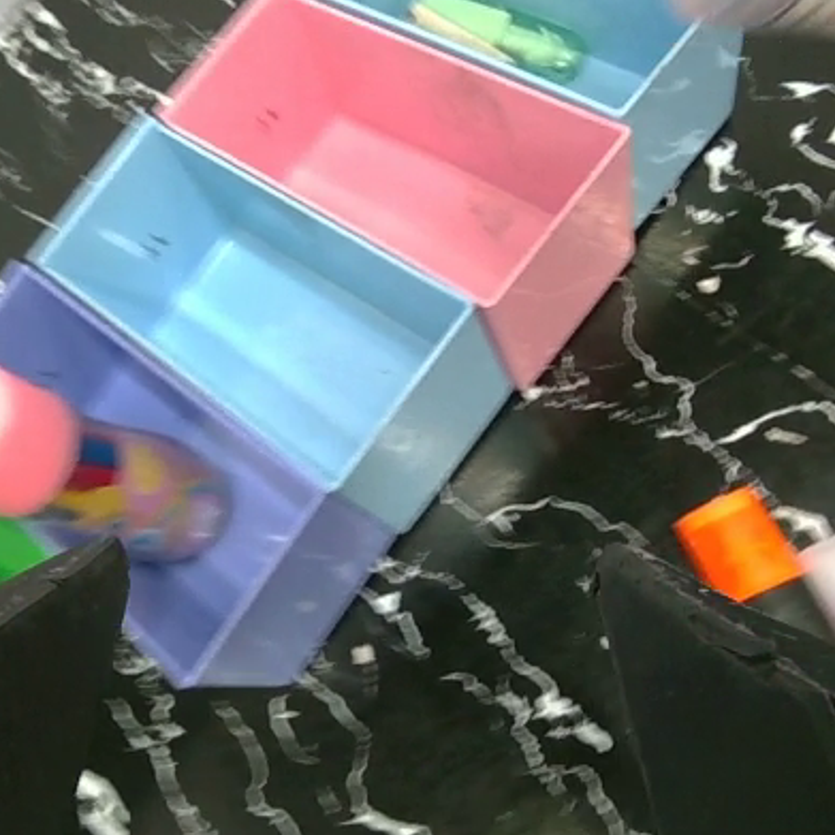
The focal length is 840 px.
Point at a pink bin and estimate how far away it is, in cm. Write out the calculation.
Position in the image: (494, 184)
Edges: (241, 9), (609, 284)
Size in the image = √((609 - 241)² + (284 - 9)²) = 459 px
Physical size ≈ 18.2 cm
Depth = focal length × physical size / size in the image = 840 × 18.2 / 459 = 33.3 cm
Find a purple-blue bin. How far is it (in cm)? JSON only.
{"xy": [54, 344], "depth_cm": 35.1}
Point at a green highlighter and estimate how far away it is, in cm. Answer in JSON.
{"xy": [494, 30], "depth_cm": 35.9}
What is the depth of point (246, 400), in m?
0.360
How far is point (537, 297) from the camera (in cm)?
27.8
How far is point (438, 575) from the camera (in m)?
0.310
